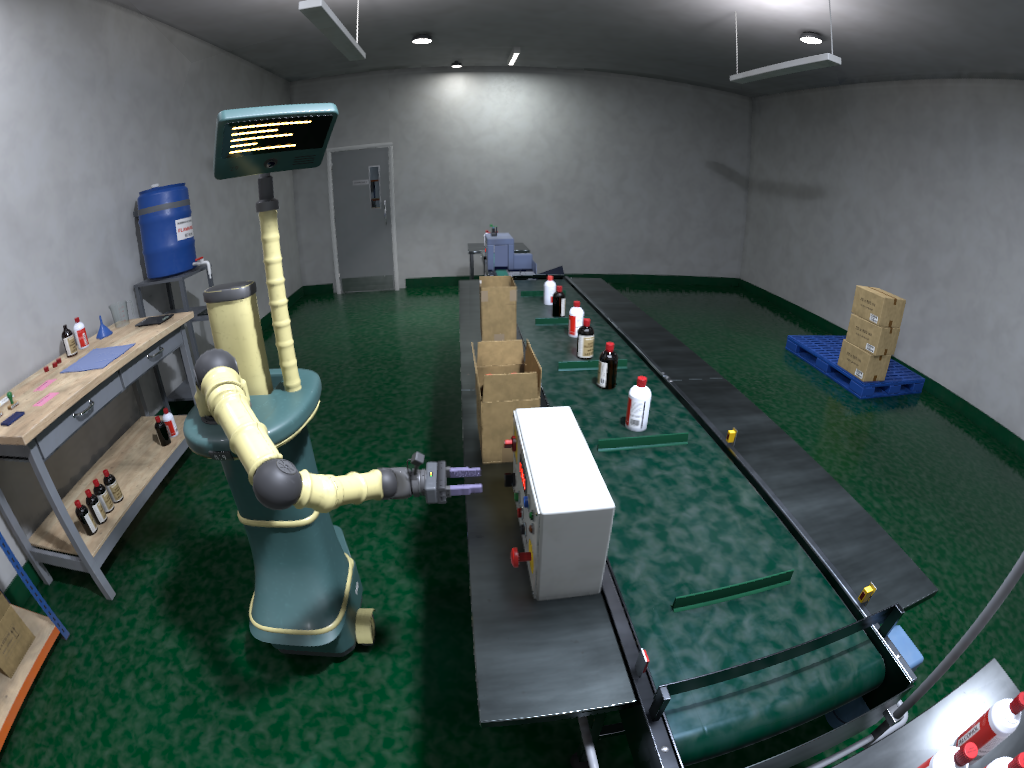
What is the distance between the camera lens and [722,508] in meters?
1.13

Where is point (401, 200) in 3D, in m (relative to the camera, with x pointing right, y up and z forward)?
(-1.496, 2.485, 5.988)

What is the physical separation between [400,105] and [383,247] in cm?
197.8

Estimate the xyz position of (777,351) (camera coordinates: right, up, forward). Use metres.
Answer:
(2.703, 0.331, 4.312)

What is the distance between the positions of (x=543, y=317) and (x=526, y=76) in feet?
15.35

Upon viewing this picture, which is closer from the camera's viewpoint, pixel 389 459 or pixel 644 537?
pixel 644 537

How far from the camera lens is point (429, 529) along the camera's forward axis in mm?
2125

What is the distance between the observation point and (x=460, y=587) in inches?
71.08

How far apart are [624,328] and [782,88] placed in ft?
17.44

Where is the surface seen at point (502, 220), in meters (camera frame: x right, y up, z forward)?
(-0.131, 2.247, 6.264)

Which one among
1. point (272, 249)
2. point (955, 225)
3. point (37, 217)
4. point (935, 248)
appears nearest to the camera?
point (272, 249)

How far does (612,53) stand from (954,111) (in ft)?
12.47

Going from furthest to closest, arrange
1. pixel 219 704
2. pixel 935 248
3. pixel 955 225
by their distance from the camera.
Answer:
1. pixel 935 248
2. pixel 955 225
3. pixel 219 704

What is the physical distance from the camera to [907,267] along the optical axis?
357.6cm

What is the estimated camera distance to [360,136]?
18.178 feet

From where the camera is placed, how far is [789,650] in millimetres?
625

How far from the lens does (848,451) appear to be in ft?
8.59

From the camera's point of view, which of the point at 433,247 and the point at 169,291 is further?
the point at 433,247

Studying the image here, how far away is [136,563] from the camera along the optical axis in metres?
1.69

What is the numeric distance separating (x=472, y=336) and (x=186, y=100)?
3.34 m

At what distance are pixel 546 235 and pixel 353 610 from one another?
580.5 centimetres

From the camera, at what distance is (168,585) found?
162.1 centimetres

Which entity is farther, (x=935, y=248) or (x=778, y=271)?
(x=778, y=271)
